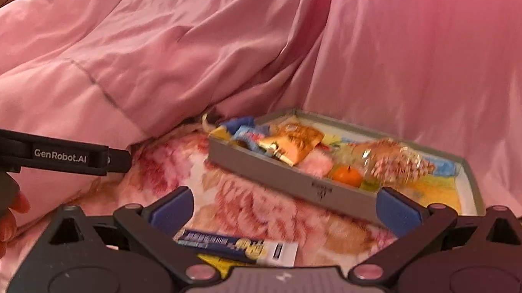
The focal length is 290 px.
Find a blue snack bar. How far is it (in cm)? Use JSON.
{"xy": [240, 245], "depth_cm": 28.6}
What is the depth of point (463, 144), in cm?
45.2
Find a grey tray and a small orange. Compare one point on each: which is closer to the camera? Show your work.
Grey tray: pixel (321, 188), depth ≈ 28.6 cm
Small orange: pixel (346, 174), depth ≈ 31.8 cm
Depths: 28.6 < 31.8
Answer: grey tray
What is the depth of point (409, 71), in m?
0.460
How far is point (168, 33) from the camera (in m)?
0.451
